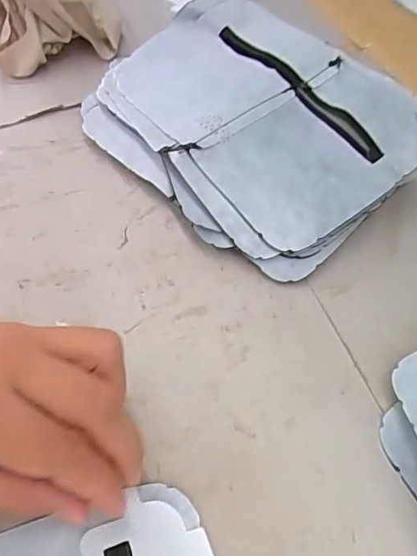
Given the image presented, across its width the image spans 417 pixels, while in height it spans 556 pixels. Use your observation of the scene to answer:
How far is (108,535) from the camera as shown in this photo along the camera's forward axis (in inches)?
8.59

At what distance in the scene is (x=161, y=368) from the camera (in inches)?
10.37

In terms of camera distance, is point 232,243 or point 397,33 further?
point 397,33

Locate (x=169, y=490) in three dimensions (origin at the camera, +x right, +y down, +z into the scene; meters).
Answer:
(-0.017, 0.095, 0.229)

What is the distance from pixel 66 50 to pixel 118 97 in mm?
108

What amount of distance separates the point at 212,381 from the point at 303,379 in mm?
48

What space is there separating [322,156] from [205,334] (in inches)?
5.39

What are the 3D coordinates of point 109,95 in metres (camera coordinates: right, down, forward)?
(-0.071, -0.130, 0.348)

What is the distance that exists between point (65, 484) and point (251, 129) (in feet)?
0.753

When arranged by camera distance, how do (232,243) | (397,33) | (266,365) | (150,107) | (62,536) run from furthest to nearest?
(397,33), (150,107), (232,243), (266,365), (62,536)

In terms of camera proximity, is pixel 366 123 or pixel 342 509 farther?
pixel 366 123

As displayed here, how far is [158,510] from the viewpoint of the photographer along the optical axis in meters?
0.224

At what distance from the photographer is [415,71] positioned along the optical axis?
0.499 metres

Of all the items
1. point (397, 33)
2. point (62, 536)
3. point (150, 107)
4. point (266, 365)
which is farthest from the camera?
point (397, 33)

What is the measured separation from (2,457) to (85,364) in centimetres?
4.4

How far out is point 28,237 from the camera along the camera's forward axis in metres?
0.304

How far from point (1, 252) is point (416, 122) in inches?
10.58

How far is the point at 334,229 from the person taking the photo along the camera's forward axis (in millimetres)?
300

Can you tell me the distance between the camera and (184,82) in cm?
33.9

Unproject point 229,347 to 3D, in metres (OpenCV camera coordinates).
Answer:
(0.011, 0.037, 0.273)

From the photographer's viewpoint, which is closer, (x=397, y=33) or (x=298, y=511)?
(x=298, y=511)

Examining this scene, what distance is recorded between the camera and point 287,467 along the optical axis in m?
0.243

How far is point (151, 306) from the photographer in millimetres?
285
